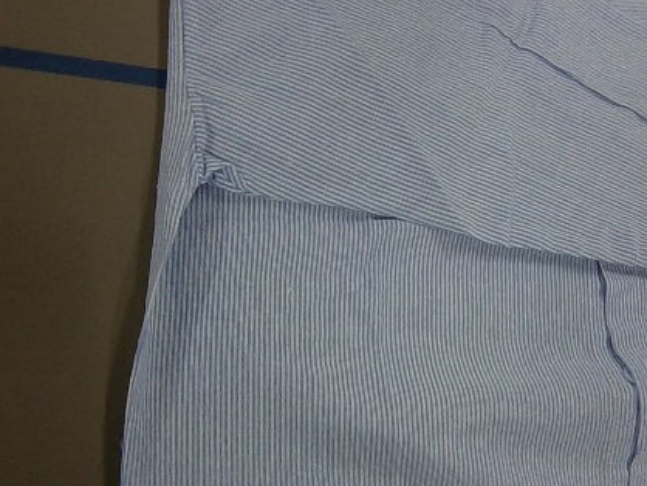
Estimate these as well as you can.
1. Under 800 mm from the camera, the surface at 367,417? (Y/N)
Y
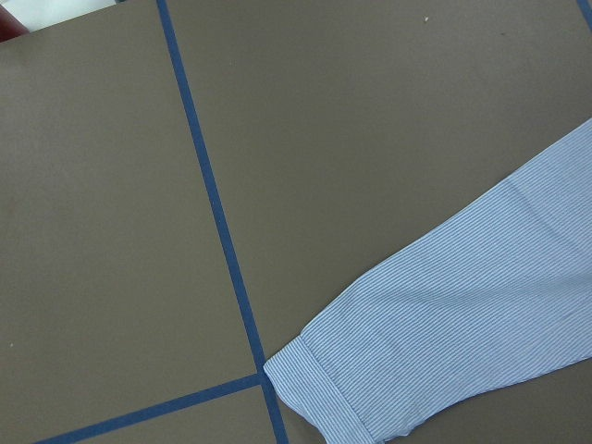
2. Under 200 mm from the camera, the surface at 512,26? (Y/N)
N
